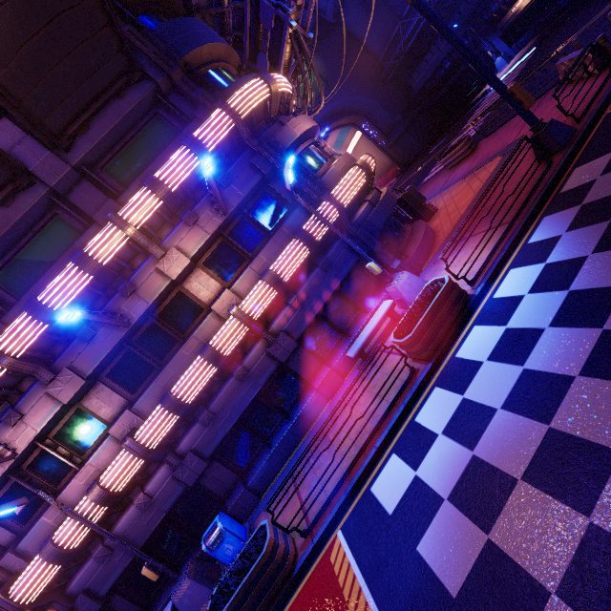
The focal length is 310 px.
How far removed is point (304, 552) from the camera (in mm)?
6934

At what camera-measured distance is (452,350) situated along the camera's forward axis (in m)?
7.65

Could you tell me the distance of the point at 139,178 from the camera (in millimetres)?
10352

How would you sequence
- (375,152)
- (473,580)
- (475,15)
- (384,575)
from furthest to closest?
1. (375,152)
2. (475,15)
3. (384,575)
4. (473,580)

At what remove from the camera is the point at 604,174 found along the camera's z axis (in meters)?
7.30

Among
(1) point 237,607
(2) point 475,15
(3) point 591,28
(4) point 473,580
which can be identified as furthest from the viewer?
(2) point 475,15

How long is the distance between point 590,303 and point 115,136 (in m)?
13.9

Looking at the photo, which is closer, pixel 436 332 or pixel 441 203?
pixel 436 332

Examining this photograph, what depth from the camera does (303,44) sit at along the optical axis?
48.3 ft

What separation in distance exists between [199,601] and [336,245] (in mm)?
11884

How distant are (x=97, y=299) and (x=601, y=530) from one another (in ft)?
40.7

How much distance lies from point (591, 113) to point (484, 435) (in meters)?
10.7

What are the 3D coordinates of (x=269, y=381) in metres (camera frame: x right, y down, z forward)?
(-1.34, 2.84, 11.42)

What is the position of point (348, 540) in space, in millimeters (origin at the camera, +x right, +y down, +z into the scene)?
(900, 4875, 6328)

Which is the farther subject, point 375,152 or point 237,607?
point 375,152

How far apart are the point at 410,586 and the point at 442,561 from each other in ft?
2.25

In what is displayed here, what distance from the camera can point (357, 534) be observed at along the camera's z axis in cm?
625

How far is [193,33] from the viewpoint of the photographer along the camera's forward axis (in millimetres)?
11281

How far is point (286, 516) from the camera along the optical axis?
8.49m

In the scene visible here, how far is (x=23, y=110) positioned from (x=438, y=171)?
22.7 m

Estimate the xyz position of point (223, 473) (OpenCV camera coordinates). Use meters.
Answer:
(-2.89, 5.93, 10.82)

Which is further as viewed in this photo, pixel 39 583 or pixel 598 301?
pixel 39 583

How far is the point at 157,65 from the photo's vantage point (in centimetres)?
1051
